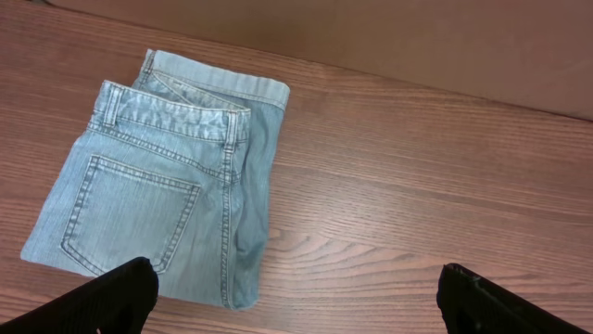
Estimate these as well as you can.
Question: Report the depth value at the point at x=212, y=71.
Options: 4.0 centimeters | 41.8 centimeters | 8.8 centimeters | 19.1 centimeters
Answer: 41.8 centimeters

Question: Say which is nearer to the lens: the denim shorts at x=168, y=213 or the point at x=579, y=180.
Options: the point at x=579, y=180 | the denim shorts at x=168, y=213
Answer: the denim shorts at x=168, y=213

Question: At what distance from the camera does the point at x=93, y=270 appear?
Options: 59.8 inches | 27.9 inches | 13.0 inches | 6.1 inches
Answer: 13.0 inches

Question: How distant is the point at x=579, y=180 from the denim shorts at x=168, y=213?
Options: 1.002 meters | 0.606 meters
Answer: 0.606 meters

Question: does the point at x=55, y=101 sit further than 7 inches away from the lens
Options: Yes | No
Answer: Yes

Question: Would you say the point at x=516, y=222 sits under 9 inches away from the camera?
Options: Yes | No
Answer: No

